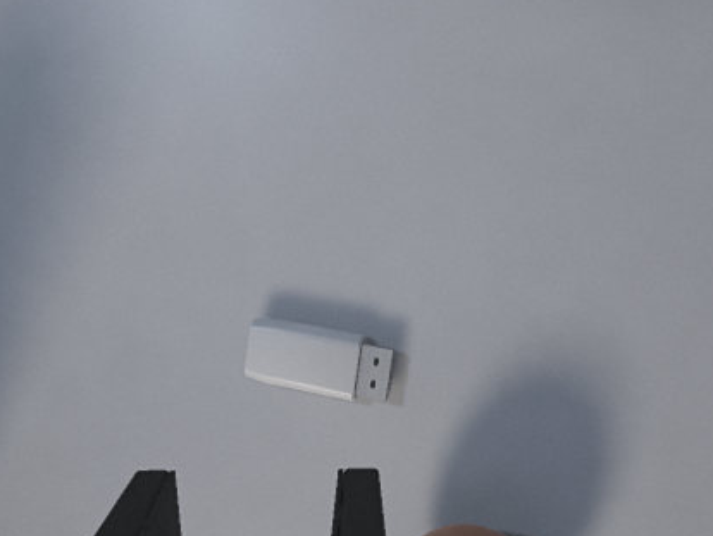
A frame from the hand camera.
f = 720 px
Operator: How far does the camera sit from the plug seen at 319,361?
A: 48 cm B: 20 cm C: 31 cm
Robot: B: 20 cm
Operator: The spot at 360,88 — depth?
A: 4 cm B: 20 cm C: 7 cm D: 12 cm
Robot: B: 20 cm
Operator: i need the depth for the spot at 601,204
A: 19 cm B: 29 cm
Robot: A: 19 cm
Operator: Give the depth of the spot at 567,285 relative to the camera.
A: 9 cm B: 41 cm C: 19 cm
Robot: C: 19 cm
